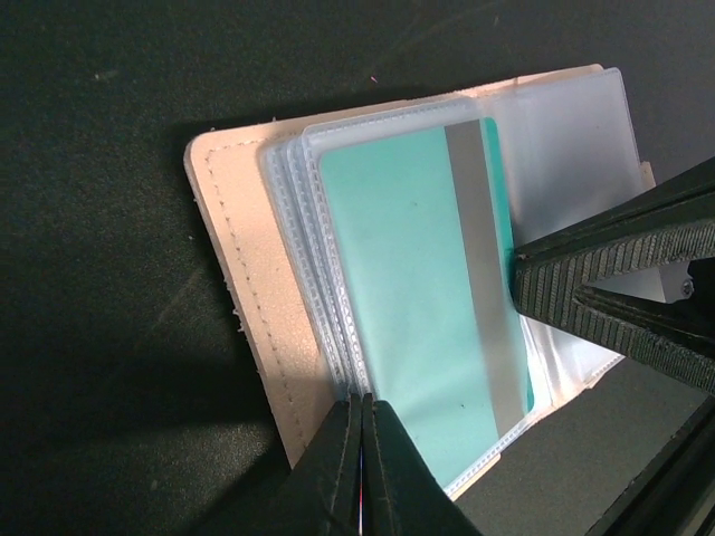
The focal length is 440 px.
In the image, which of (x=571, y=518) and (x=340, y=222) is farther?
(x=571, y=518)

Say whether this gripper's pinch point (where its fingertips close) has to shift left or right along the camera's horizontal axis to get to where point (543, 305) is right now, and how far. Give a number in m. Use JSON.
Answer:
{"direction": "right", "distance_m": 0.049}

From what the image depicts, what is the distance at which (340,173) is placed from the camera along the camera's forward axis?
91mm

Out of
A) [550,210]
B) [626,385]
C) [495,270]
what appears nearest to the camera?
[495,270]

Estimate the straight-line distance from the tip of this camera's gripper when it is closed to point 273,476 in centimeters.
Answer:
2.2

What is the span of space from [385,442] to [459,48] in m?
0.112

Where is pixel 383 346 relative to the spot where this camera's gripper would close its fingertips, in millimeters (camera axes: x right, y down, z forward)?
(5, -16, 3)

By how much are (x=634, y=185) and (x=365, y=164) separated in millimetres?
128

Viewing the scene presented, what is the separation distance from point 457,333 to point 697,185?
0.072m

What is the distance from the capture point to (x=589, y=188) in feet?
0.495

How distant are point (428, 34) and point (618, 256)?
0.078m

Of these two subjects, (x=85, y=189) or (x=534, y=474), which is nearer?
(x=85, y=189)

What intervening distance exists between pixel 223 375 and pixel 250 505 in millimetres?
28

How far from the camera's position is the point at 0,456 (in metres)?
0.067

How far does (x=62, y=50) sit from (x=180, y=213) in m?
0.032

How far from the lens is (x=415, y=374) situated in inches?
4.08

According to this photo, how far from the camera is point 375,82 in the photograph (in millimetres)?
110

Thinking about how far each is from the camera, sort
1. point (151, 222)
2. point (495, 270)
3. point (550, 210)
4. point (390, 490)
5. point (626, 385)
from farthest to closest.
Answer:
point (626, 385) → point (550, 210) → point (495, 270) → point (151, 222) → point (390, 490)

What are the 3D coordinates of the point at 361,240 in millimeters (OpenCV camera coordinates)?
(1, -7, 95)

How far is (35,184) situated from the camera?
0.231ft

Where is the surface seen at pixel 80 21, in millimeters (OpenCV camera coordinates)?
(-48, -43, 75)

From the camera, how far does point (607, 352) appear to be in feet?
0.515

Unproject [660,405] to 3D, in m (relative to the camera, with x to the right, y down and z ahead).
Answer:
(0.136, 0.061, 0.195)

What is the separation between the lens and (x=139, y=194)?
0.260 ft

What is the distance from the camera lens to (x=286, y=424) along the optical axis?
0.090 metres

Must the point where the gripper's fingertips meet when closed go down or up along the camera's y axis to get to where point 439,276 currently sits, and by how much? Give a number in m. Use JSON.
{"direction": "up", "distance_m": 0.032}

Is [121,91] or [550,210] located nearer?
[121,91]
